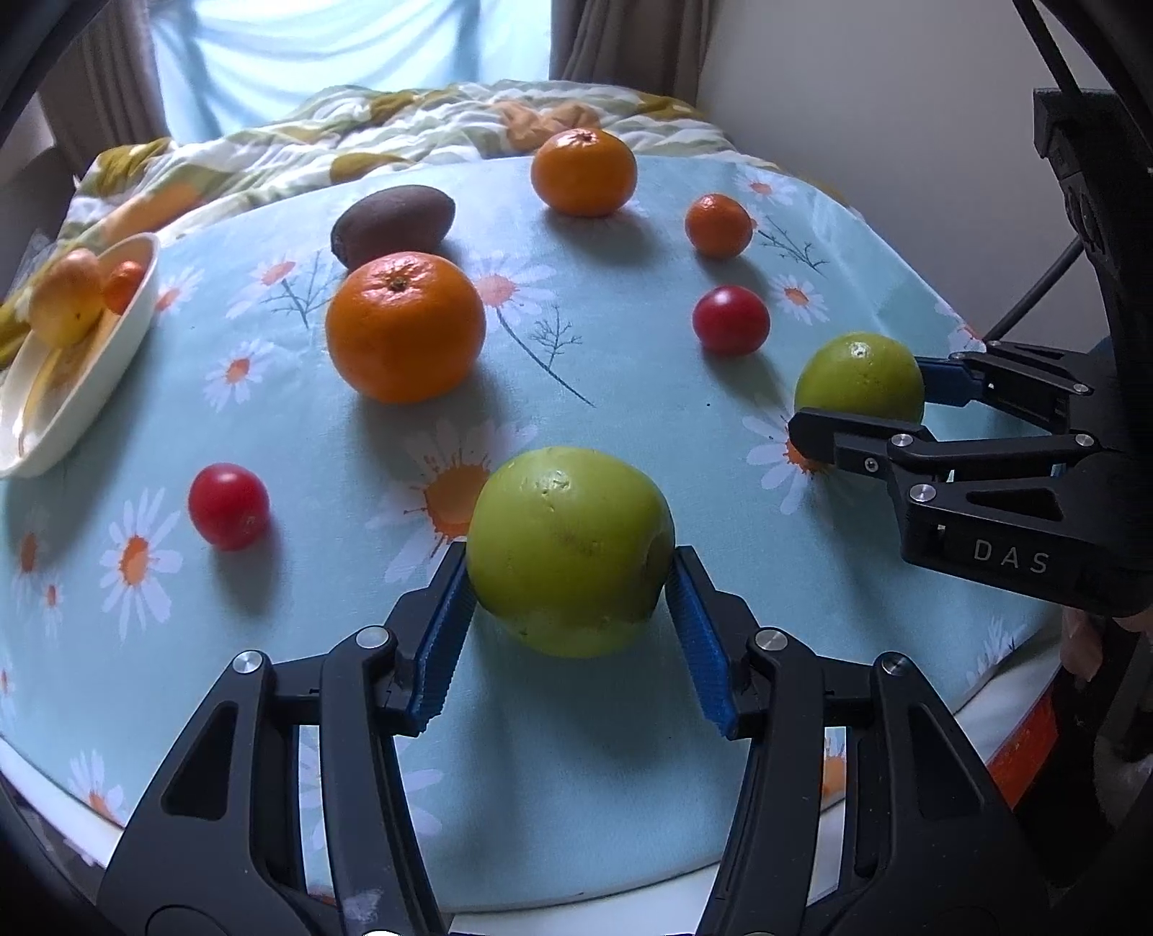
Before I pick it up, is the big green apple at (x=570, y=531) wider than 0.09 m?
A) Yes
B) No
B
I'd like the distance from the camera to the tangerine at (x=718, y=225).
A) 0.20 m
B) 0.37 m
A
Which is farther away in this picture, the small orange at (x=406, y=317) or the big green apple at (x=570, y=531)?
A) the big green apple
B) the small orange
B
Measure the straight-line distance from the small orange at (x=406, y=317) to the tangerine at (x=718, y=225).
A) 0.02 m
B) 0.09 m
C) 0.16 m
D) 0.05 m
C
